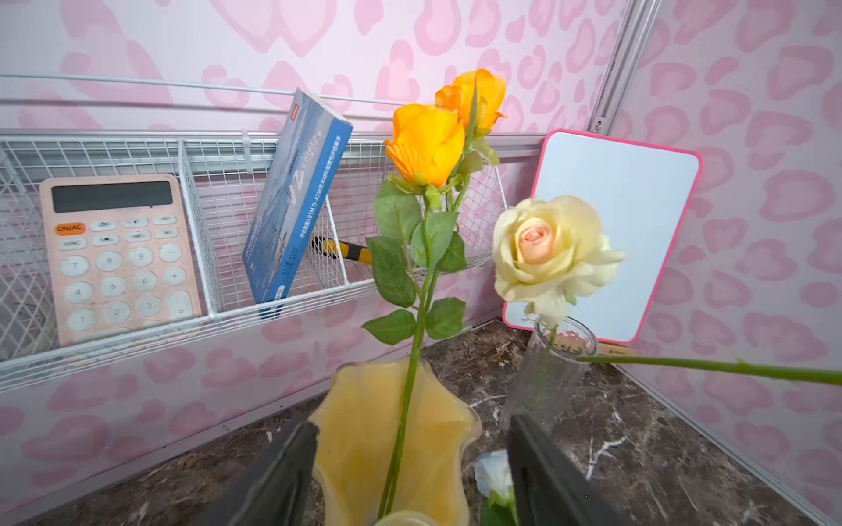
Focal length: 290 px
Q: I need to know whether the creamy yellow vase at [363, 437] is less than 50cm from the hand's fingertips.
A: Yes.
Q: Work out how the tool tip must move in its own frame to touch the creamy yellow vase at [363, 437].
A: 4.7cm left, 19.1cm down, 12.7cm forward.
